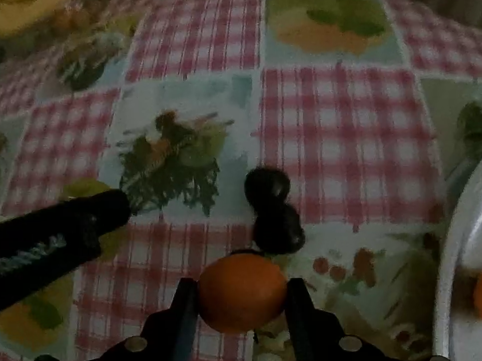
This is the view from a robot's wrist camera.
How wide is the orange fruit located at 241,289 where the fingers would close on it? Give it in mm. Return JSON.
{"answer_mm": 33}
